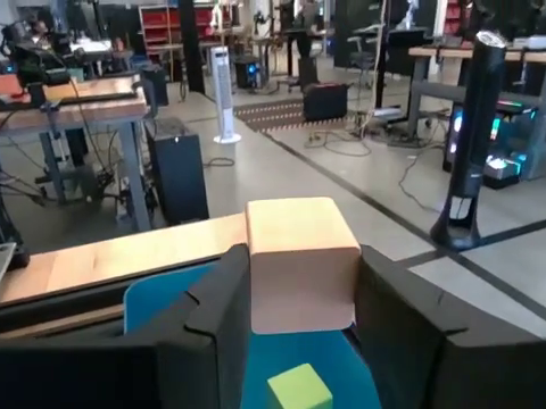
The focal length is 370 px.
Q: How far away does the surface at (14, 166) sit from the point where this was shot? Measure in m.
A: 2.76
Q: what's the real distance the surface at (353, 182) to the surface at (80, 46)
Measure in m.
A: 2.05
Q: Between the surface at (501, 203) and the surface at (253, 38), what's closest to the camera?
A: surface at (501, 203)
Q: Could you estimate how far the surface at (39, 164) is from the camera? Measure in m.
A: 2.77
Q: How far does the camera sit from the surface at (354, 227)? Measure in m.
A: 2.12
